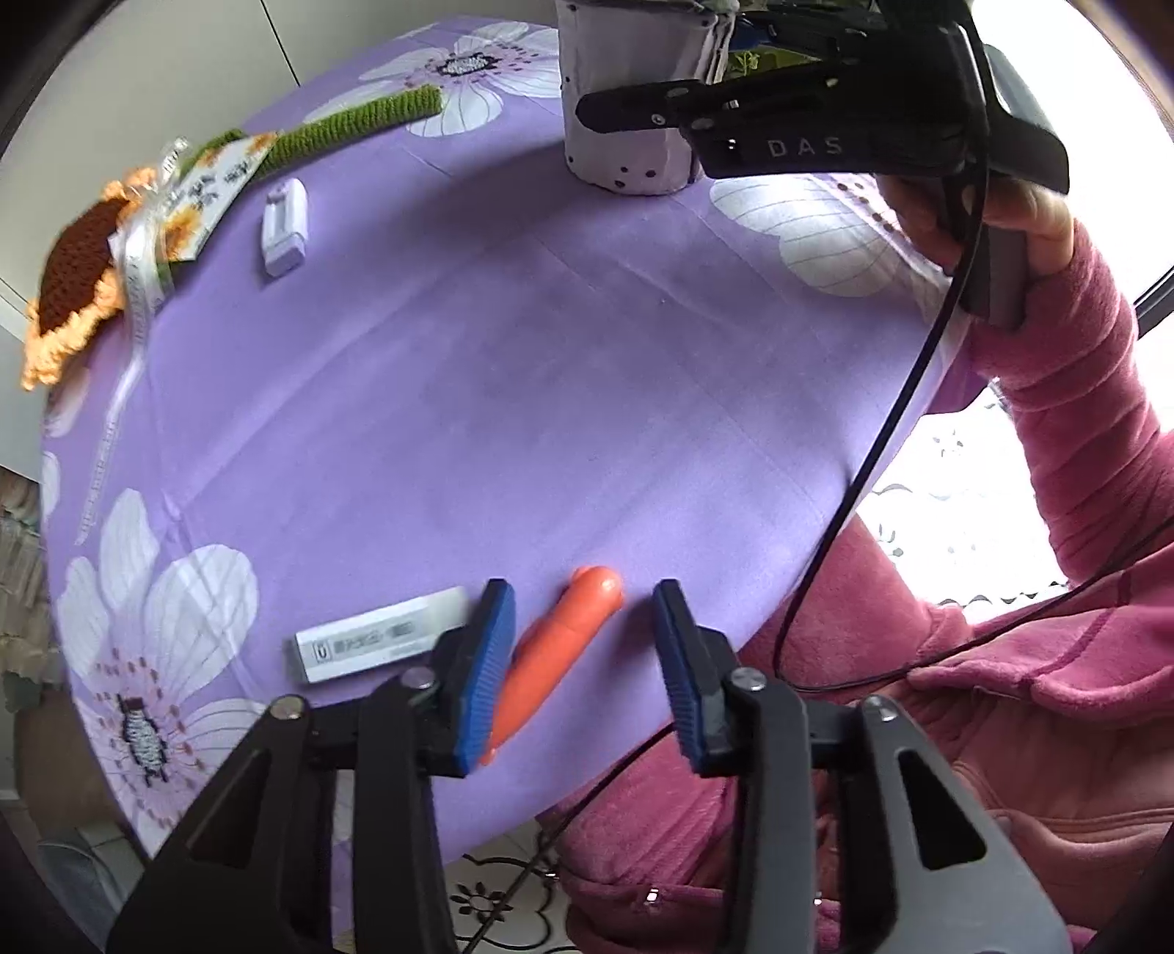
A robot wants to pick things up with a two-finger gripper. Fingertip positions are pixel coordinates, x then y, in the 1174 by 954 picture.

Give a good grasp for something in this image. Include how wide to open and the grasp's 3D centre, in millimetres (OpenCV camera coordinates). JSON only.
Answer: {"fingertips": [[255, 247], [324, 205]], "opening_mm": 47, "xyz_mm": [-163, -137, 175]}

